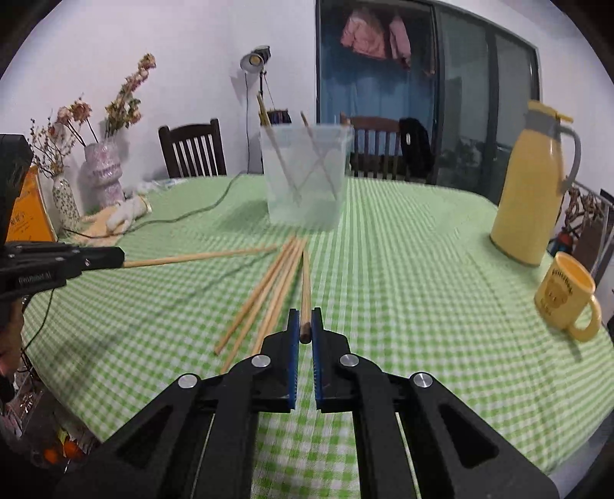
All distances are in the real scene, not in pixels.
Pixel x=183, y=357 and pixel x=485, y=135 are 263.3 cm apart.
The depth of pixel x=127, y=301 is 24.9 cm.
From the camera's viewpoint, the closer of pixel x=273, y=415 and pixel x=316, y=71 is pixel x=273, y=415.
Straight-line distance, pixel x=273, y=415 to pixel x=142, y=102: 119.3 cm.
The distance from the camera to pixel x=183, y=357 is 19.0 cm.
Measured from the camera, pixel x=272, y=83 is 153.0 cm away.
